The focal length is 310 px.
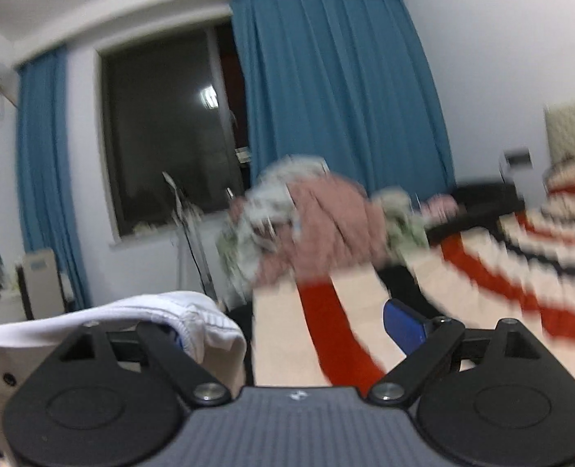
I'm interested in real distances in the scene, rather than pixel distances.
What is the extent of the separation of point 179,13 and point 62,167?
135.0 cm

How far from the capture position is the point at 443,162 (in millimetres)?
1946

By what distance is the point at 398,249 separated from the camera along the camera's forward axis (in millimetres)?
1394

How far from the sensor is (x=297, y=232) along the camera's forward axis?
1367 mm

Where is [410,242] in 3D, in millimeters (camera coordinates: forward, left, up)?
(1399, -599, -42)

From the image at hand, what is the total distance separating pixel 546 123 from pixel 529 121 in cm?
15.5

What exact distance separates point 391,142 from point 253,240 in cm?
115.7

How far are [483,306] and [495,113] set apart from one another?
4.840 feet

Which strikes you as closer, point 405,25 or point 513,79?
point 513,79

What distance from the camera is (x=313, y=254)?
126.8 cm

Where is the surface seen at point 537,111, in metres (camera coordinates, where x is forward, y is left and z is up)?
(1.062, -1.270, 0.625)

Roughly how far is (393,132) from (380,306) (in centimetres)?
158.8

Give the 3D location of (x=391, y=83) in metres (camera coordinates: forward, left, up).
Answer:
(1.824, -0.706, 1.038)

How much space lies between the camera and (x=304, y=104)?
1792mm

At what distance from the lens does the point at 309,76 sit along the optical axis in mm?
1785

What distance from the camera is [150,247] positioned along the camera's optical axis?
5.872 feet

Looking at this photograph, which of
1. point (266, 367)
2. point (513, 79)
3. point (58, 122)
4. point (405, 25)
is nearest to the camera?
point (266, 367)

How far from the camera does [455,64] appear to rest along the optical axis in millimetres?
1559

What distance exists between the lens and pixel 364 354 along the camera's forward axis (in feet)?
1.546

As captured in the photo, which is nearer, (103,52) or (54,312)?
(54,312)

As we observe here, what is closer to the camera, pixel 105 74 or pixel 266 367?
pixel 266 367

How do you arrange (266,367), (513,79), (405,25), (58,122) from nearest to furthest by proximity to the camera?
(266,367) < (513,79) < (58,122) < (405,25)

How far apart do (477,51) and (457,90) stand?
34.2 centimetres
